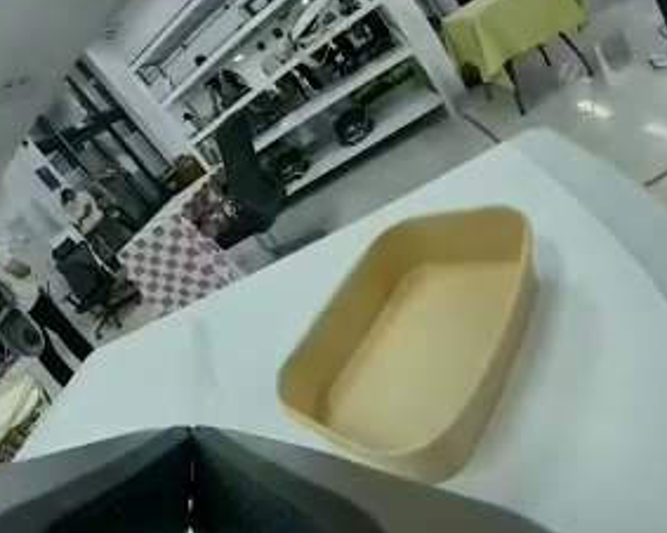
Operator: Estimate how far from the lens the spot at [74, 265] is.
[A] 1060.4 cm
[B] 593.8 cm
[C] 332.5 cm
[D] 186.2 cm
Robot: C
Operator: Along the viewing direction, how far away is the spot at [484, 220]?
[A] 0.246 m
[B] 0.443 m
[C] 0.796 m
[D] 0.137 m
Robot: A
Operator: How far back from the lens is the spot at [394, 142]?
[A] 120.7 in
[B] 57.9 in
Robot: A
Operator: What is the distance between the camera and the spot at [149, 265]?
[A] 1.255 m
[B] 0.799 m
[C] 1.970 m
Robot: C
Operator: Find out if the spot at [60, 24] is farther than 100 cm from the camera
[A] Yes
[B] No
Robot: A
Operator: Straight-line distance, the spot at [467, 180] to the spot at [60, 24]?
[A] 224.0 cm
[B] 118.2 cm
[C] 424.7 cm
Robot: C
